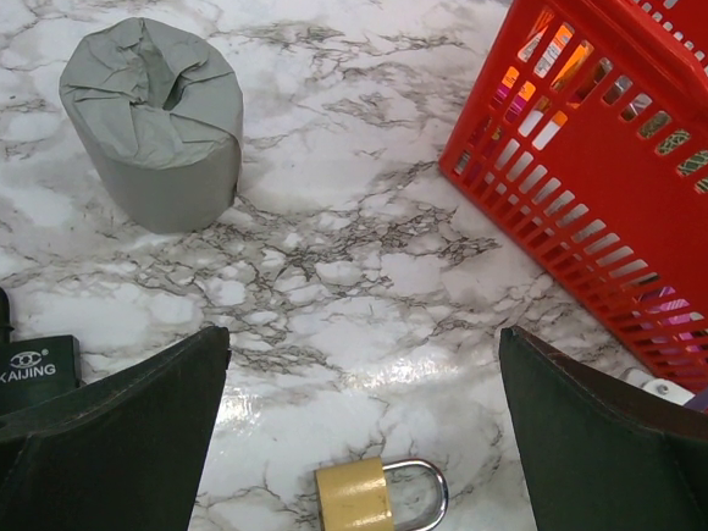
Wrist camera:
> Would the black padlock survive a crop that discards everything to the left of the gripper?
no
> With left and right reversed by mistake, which of the grey tape roll or the black padlock would be picked as 'the one on the left'?
the grey tape roll
> Should a rope on the grey tape roll be pulled leftwards to centre it in the frame?
no
> To drag a selection box from the center of the black padlock to the center of the grey tape roll in top-origin pixel coordinates, would the y displacement be positive or negative?
negative
> Cropping away the upper part of the picture bit by bit, which of the black padlock or the grey tape roll is the last to remain?
the black padlock
